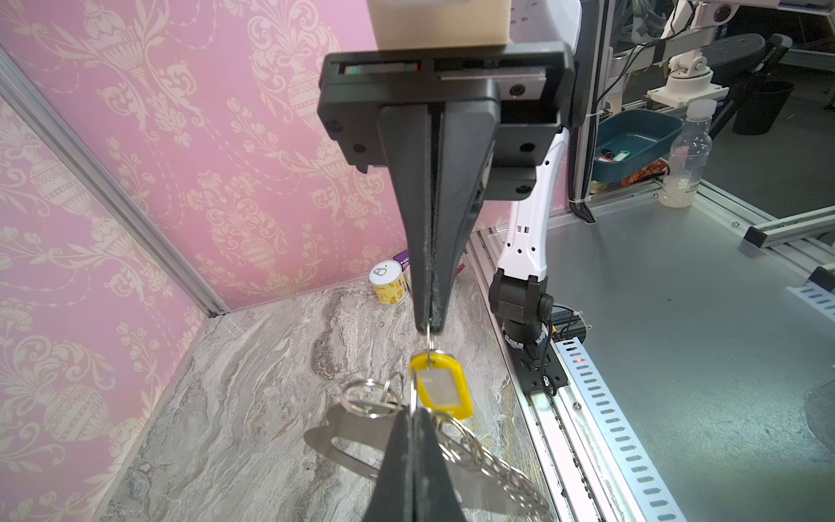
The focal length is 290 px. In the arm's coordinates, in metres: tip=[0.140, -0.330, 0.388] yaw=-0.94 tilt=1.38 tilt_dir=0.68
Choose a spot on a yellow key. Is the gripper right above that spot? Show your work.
Yellow key: pixel (442, 388)
Where the gripper would land: below the image
Offset right in the image: about 0.008 m
Offset up in the image: about 0.020 m
Image right, in the arm's axes = (cos(yaw), sin(yaw)) = (cos(-0.94), sin(-0.94)) = (0.590, -0.808)
Image up, in the arm's axes = (-sin(yaw), cos(yaw)) = (0.808, 0.590)
Move = offset right * image right + offset up * image up = 0.008 * (0.590, -0.808) + 0.020 * (0.808, 0.590) = (0.021, 0.005) m
New position = tip + move = (0.140, -0.330) + (0.021, 0.005) = (0.161, -0.325) m
Length of the move = sqrt(0.021^2 + 0.005^2) = 0.022 m
Lined up (within 0.02 m)? 0.022 >= 0.02, so no
